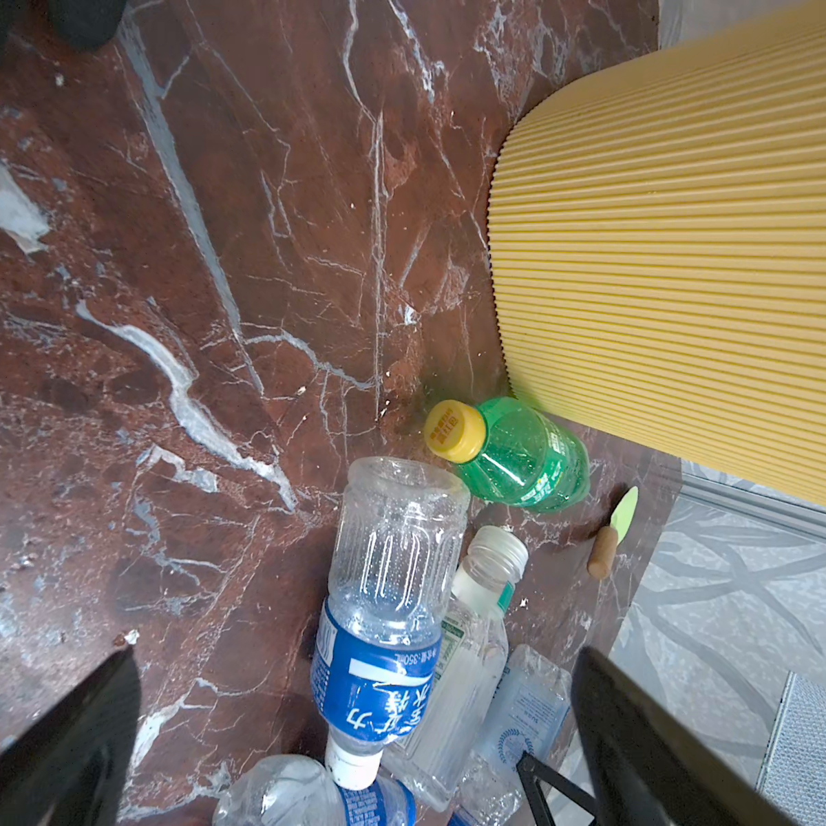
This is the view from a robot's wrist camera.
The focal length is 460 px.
<question>Within the frame, could more equal-width items be lined up side by side to the right of the yellow lattice bin near (753, 202) than to its left? Answer in JSON.</question>
<answer>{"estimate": "no"}</answer>
<question>Would the left arm have the shorter reach to the yellow lattice bin near (753, 202), if arms stood at the photo's left and right edges? Answer in JSON.</question>
<answer>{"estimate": "no"}</answer>
